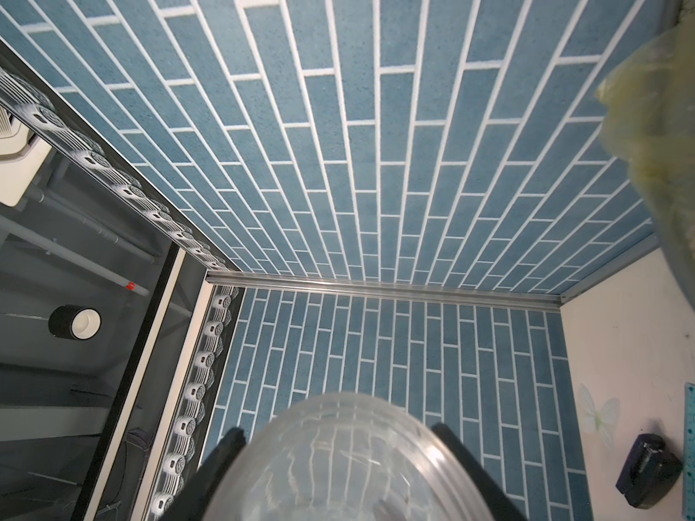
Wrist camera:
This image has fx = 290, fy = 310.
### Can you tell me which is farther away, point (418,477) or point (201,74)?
Point (201,74).

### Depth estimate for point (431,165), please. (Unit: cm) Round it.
Roughly 41 cm.

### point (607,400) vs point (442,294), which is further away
Point (442,294).

